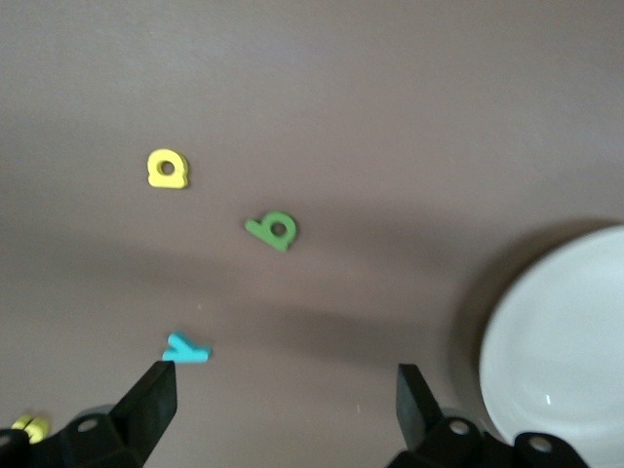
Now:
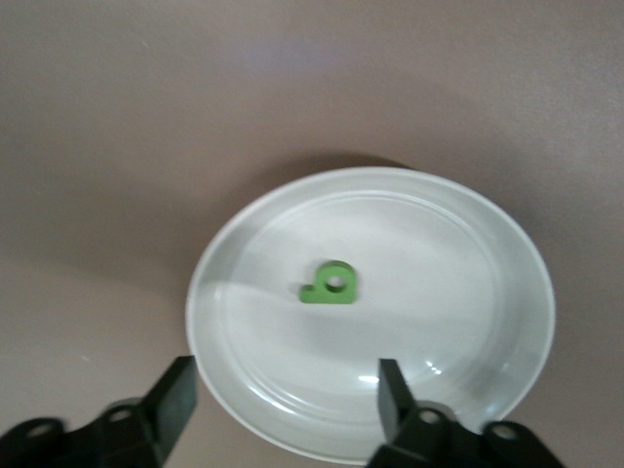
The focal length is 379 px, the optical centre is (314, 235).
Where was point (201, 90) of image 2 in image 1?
[487, 188]
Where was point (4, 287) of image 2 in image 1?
[304, 355]
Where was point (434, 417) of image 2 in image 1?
on the gripper
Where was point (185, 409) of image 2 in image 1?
on the gripper
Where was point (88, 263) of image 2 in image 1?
[379, 327]
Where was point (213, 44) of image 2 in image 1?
[499, 158]
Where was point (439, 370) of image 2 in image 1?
out of view
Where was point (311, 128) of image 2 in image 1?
[562, 206]
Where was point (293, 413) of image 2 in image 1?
hidden
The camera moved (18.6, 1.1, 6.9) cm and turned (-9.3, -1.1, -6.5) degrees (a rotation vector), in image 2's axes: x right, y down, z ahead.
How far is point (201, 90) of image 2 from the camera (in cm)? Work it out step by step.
Match in image 1: (487, 188)
Lens distortion: small
Corrected for the turn = (487, 188) rotated by (9.3, 1.1, 6.5) degrees = (509, 145)
Disparity in x = 509 - 201 = 308 px
Pixels from centre = 509 - 314 = 195 px
Depth = (focal length * move right - pixels from centre * move ahead) / disparity = (379 * 18.6 - 195 * 6.9) / 308 = (7049.4 - 1345.5) / 308 = 5703.9 / 308 = 18.5 cm
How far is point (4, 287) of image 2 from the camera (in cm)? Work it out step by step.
Match in image 1: (304, 355)
Lens distortion: small
Corrected for the turn = (304, 355) rotated by (9.3, 1.1, 6.5) degrees = (302, 289)
Disparity in x = 302 - 4 = 298 px
Pixels from centre = 302 - 314 = -12 px
Depth = (focal length * move right - pixels from centre * move ahead) / disparity = (379 * 18.6 - (-12) * 6.9) / 298 = (7049.4 - (-82.8)) / 298 = 7132.2 / 298 = 23.9 cm
